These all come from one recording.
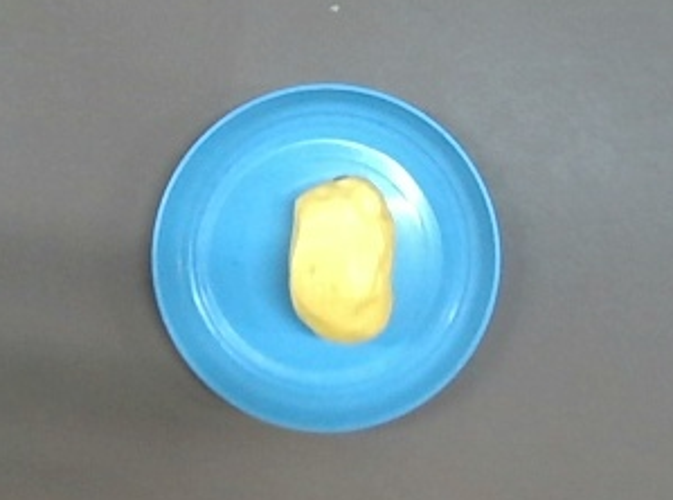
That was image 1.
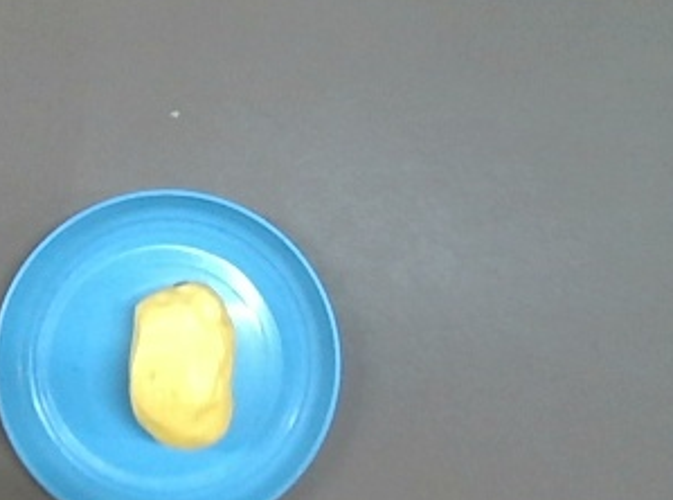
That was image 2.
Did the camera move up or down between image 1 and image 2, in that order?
up
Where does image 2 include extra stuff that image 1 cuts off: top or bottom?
top
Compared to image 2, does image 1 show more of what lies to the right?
no
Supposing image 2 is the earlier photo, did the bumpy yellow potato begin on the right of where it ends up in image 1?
no
